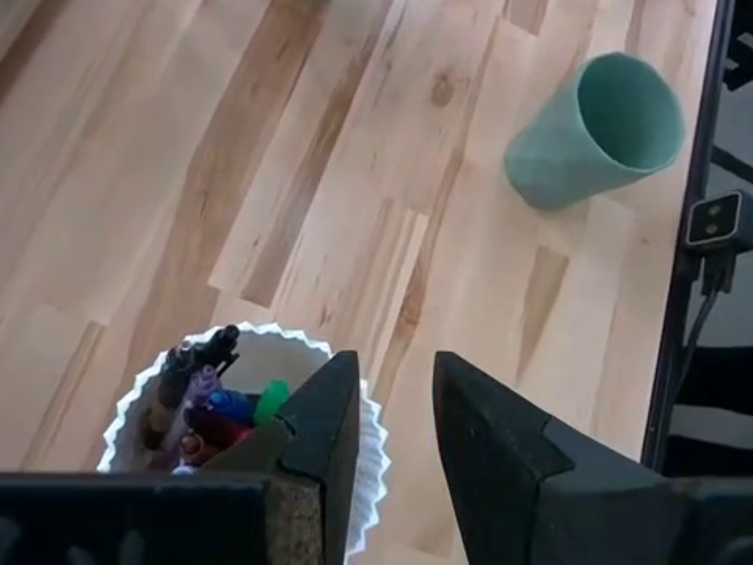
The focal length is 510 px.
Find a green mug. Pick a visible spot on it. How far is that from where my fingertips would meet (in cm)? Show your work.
Where the fingertips would meet: pixel (403, 375), depth: about 11.0 cm
Green mug: pixel (584, 156), depth: about 33.7 cm
Ahead = object depth - fingertip depth = 33.7 - 11.0 = 22.7 cm
Right of the fingertips: about 14.2 cm
Down from the fingertips: about -10.6 cm
Total distance = sqrt(ahead^2 + right^2 + down^2) = sqrt(22.7^2 + 14.2^2 + (-10.6)^2) = 28.8 cm
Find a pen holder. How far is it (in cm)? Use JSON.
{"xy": [284, 355], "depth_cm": 22.6}
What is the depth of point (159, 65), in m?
0.357
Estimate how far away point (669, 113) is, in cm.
35.7
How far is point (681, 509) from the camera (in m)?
0.038
